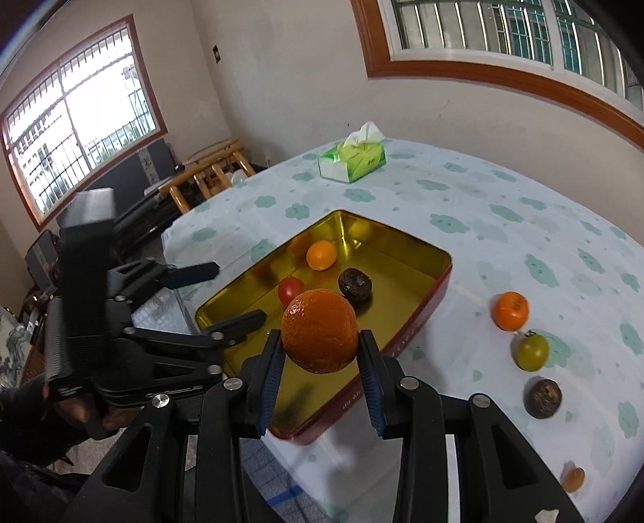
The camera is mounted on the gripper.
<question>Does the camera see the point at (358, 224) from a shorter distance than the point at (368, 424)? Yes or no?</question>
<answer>no</answer>
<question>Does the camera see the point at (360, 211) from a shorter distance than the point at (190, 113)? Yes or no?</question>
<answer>yes</answer>
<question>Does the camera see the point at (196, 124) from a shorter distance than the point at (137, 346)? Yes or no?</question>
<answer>no</answer>
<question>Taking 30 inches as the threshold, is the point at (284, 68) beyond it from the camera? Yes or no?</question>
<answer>yes</answer>
